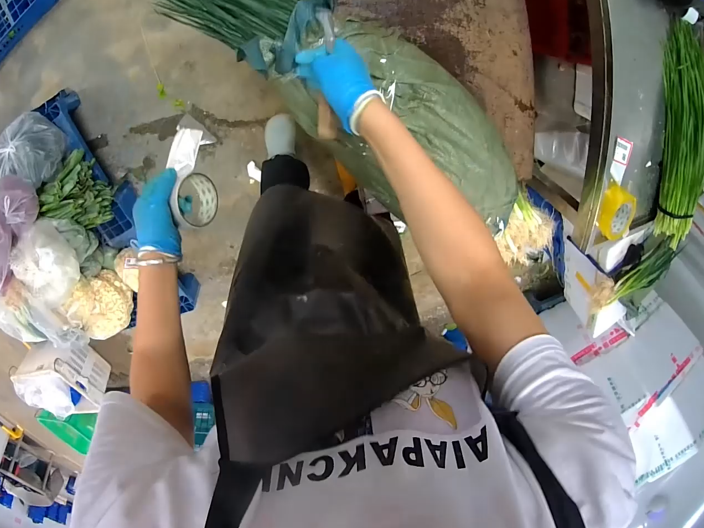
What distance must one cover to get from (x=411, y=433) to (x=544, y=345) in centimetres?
14.0

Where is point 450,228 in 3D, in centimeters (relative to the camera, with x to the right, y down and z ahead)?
(10.0, -3.4, 33.3)

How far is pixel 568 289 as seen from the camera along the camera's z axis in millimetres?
1392

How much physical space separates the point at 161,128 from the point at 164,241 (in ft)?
2.99

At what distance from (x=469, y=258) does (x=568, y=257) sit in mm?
1289

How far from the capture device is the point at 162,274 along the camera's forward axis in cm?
38.9

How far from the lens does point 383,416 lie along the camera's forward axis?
226mm

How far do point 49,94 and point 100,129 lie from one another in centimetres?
30.9

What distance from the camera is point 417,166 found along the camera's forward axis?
0.34 meters

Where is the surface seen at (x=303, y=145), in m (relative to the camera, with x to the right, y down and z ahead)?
(-0.163, -0.414, 1.139)

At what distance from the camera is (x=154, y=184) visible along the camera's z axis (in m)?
0.41

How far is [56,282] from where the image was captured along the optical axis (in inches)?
31.95

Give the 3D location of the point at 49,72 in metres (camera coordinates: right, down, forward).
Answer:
(-1.142, -0.750, 0.765)

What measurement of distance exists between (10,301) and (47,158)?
1.609 feet

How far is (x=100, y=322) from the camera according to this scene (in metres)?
1.14

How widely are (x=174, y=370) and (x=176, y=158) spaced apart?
29.8 cm

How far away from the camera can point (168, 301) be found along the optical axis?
39.0 centimetres

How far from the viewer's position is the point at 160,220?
39.1 centimetres
